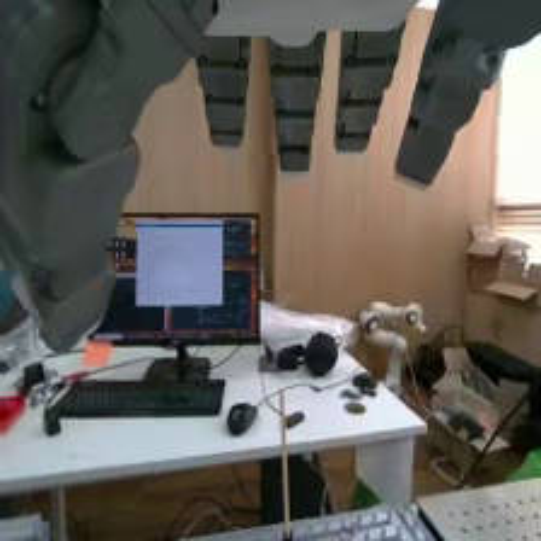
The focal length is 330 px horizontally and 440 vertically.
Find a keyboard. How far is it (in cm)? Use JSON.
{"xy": [88, 399], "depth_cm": 87.9}
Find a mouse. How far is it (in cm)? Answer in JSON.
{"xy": [240, 419], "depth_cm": 78.4}
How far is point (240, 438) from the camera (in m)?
0.77
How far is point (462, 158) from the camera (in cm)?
301.9
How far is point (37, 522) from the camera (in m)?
0.38
